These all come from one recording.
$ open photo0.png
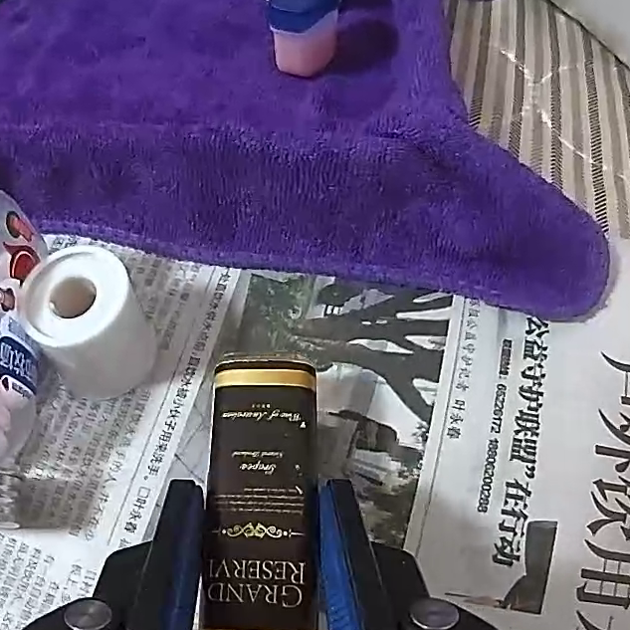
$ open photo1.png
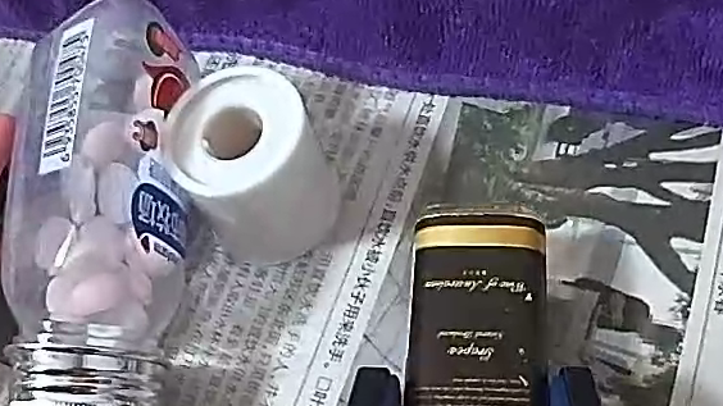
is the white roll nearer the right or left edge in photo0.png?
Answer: left
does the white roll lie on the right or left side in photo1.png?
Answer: left
